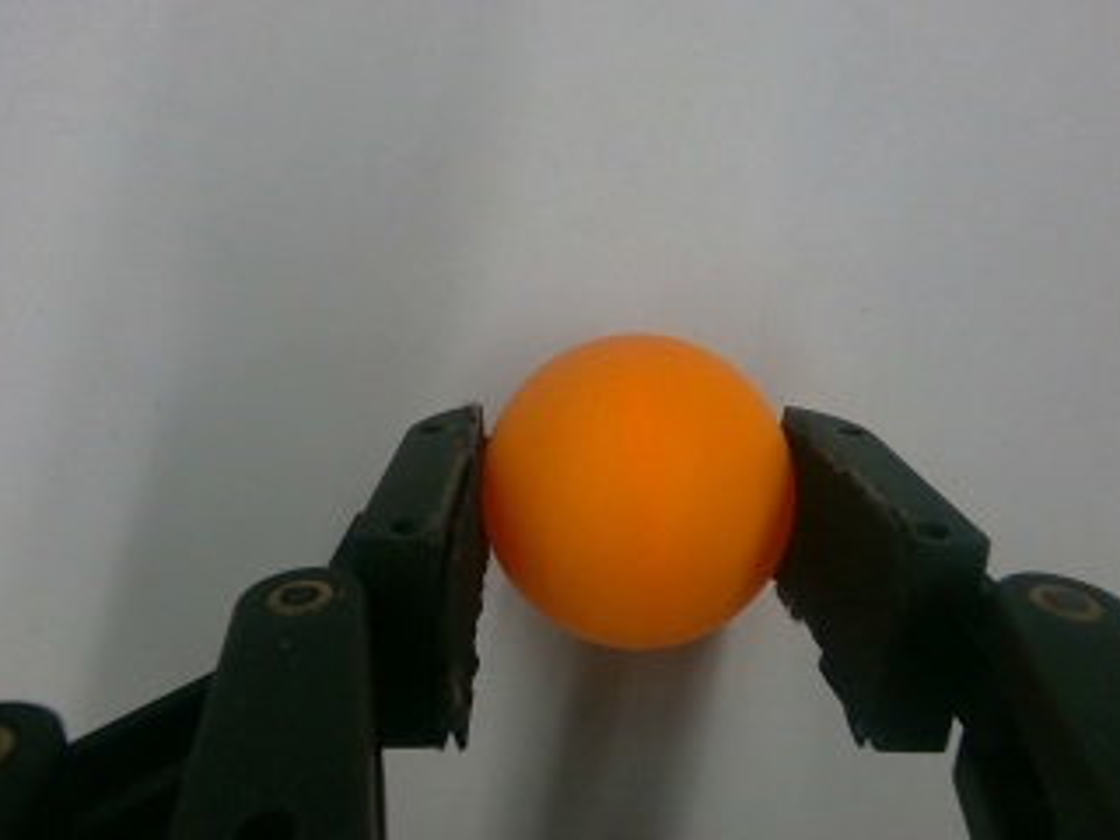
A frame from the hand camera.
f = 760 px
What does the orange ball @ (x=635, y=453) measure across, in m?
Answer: about 0.035 m
